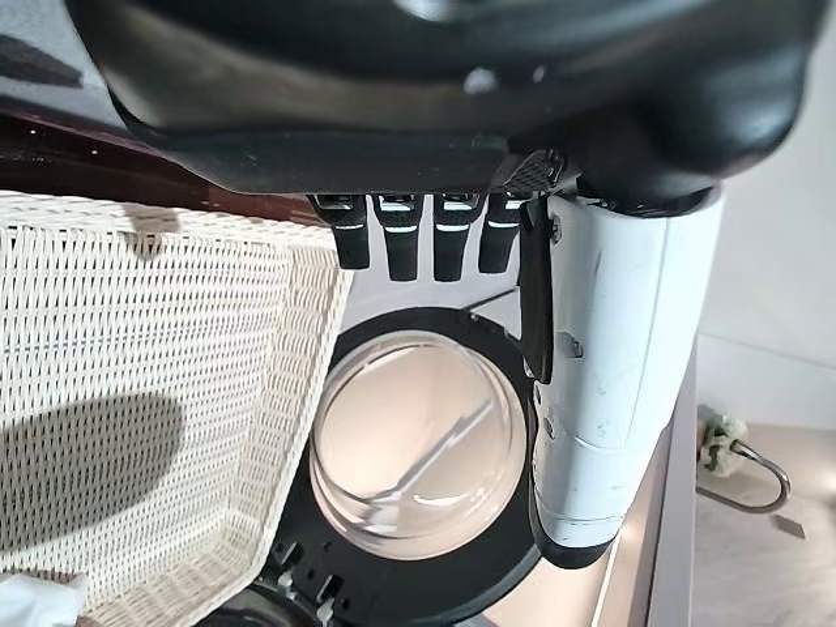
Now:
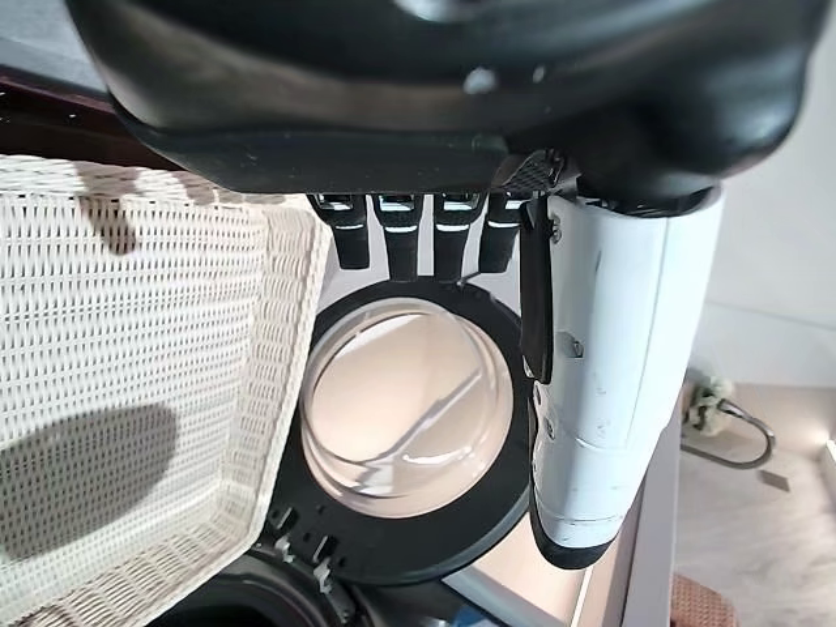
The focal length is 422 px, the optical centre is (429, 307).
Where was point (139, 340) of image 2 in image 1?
[159, 371]
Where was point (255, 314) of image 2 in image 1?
[273, 344]
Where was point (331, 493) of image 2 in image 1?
[337, 528]
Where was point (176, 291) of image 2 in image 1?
[200, 322]
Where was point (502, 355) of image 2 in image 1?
[513, 389]
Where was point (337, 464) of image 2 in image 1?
[344, 499]
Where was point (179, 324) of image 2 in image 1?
[201, 354]
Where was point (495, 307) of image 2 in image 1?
[508, 341]
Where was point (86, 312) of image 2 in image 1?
[111, 344]
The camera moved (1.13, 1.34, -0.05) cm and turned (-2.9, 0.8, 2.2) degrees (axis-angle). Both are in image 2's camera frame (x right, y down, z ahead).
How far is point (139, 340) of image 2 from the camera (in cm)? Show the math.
In image 1: (159, 371)
Lens distortion: small
Without the rotation = (159, 371) rotated by (2.9, -0.8, -2.2) degrees = (155, 360)
Shift in y = 360 − 340 = 20 px
Pixels from centre = 360 − 307 = 53 px
Depth = (focal length × move down − pixels from centre × move ahead) ÷ shift = (422 × 1.34 − 53 × (-0.05)) ÷ 20 = (565.48 − (-2.65)) ÷ 20 = 568.13 ÷ 20 = 28.4 cm
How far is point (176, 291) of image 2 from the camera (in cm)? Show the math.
In image 1: (200, 322)
Lens distortion: small
Without the rotation = (200, 322) rotated by (2.9, -0.8, -2.2) degrees = (193, 310)
Shift in y = 310 − 291 = 19 px
Pixels from centre = 310 − 307 = 3 px
Depth = (focal length × move down − pixels from centre × move ahead) ÷ shift = (422 × 1.34 − 3 × (-0.05)) ÷ 19 = (565.48 − (-0.15)) ÷ 19 = 565.63 ÷ 19 = 29.8 cm
